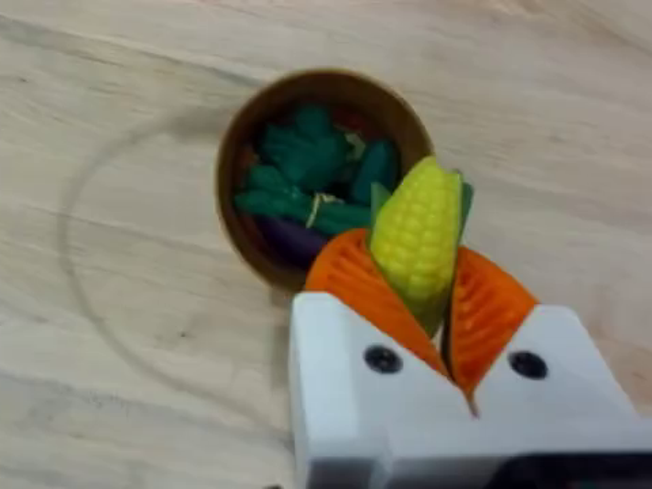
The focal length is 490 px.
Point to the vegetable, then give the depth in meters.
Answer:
(417, 238), 0.177 meters

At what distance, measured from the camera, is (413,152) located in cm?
34.1

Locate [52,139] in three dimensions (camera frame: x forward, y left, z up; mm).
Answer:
(390, 225, 87)

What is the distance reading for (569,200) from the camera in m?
0.437

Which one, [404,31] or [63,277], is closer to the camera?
[63,277]

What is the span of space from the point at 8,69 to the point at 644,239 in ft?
1.799

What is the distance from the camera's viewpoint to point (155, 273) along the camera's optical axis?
1.303 feet

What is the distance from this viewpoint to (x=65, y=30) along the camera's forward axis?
1.279ft

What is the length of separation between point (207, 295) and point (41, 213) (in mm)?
153

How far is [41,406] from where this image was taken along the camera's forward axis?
0.387m

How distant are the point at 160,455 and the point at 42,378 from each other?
0.117m

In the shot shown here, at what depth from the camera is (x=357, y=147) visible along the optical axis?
376mm

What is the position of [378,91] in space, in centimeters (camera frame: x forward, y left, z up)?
(32.1, -3.3, 9.7)

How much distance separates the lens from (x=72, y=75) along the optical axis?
15.42 inches

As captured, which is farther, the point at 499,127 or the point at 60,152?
the point at 499,127

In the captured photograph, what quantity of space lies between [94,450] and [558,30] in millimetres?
521

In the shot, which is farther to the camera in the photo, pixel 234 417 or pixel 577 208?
pixel 577 208

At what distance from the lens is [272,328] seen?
40.8 centimetres

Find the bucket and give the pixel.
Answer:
(243, 232)
